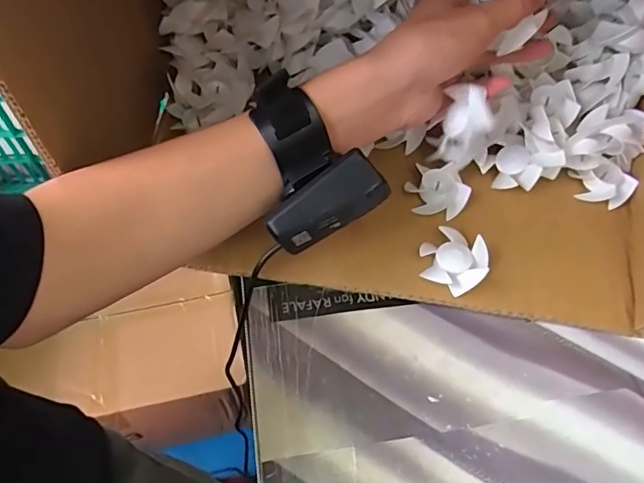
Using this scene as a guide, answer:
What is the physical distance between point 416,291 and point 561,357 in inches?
4.04

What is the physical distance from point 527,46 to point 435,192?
118 mm

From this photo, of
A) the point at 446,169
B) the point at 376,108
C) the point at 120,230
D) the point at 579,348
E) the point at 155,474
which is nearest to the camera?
the point at 120,230

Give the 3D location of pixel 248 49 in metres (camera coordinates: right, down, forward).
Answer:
(-0.060, -0.155, 0.409)

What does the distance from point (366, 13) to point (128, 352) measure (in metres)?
0.62

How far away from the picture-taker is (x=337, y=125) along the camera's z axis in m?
0.30

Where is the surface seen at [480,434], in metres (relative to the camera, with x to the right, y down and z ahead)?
(0.096, 0.116, 0.304)

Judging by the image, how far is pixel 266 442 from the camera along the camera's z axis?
11.70 inches

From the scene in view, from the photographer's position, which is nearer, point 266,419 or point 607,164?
point 266,419

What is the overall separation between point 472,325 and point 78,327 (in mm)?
671

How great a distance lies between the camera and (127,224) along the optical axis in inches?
10.76

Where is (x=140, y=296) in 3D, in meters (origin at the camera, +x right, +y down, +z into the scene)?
(-0.294, 0.090, 0.821)

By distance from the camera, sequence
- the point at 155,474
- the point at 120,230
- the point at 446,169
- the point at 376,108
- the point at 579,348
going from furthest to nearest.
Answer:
1. the point at 155,474
2. the point at 446,169
3. the point at 579,348
4. the point at 376,108
5. the point at 120,230

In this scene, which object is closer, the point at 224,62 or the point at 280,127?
the point at 280,127

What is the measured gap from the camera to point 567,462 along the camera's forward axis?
0.30m

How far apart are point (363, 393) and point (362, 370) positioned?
1.4 cm

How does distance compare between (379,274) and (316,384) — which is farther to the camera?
(379,274)

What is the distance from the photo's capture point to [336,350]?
327mm

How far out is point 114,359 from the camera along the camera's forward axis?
776 mm

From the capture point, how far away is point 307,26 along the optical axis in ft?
1.36

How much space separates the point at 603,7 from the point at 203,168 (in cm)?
34.8

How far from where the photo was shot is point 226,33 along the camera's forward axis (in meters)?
0.41

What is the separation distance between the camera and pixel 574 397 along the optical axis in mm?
318
